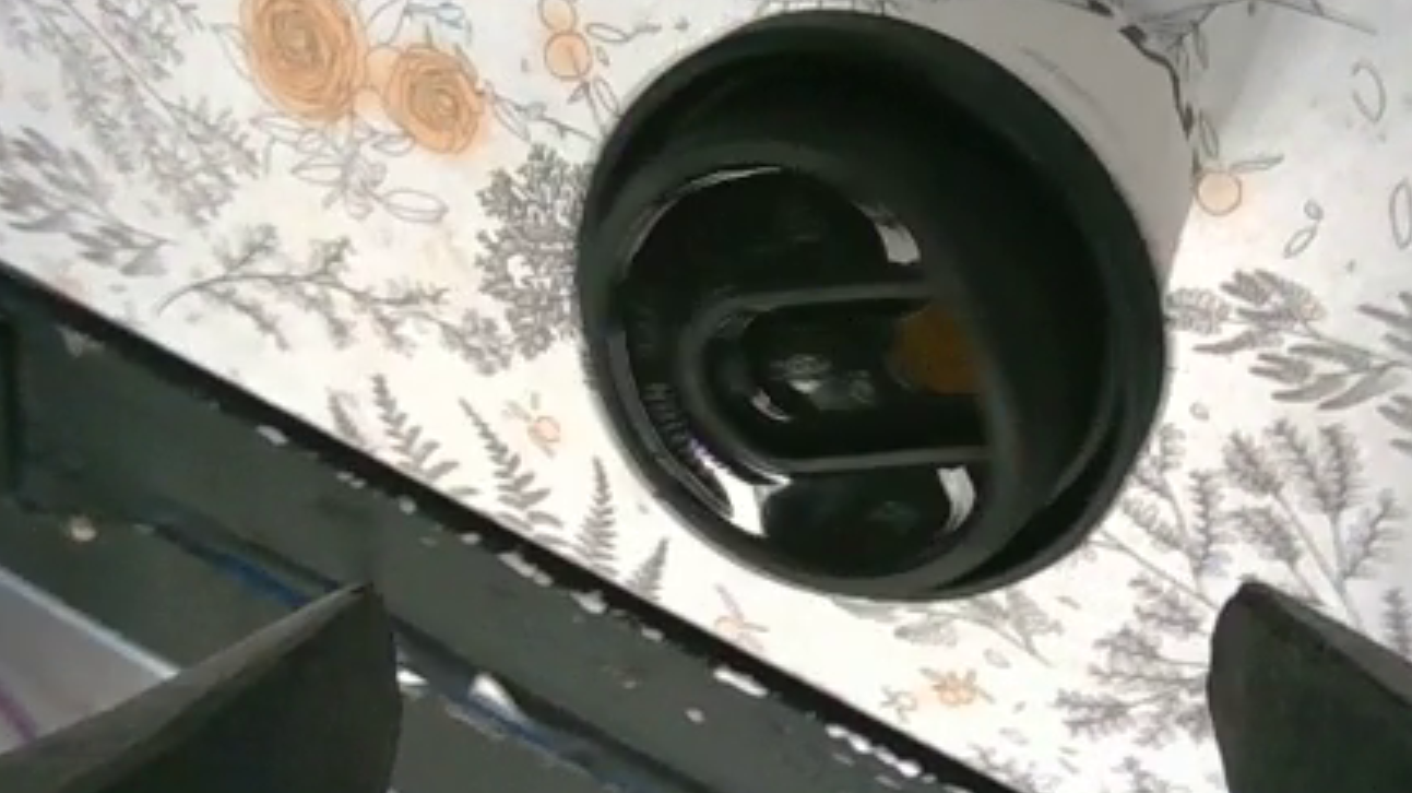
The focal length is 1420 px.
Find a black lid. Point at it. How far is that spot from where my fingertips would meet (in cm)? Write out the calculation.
Where the fingertips would meet: at (801, 614), depth ≈ 14.9 cm
Black lid: at (869, 309), depth ≈ 18.4 cm
Forward = object depth - fingertip depth = 18.4 - 14.9 = 3.5 cm
Right of the fingertips ≈ 0.9 cm
Down from the fingertips ≈ -3.5 cm
Distance = √(forward² + right² + down²) = √(3.5² + 0.9² + (-3.5)²) = 5.0 cm
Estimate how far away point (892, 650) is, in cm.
36.9
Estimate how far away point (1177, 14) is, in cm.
27.3
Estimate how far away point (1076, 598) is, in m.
0.340
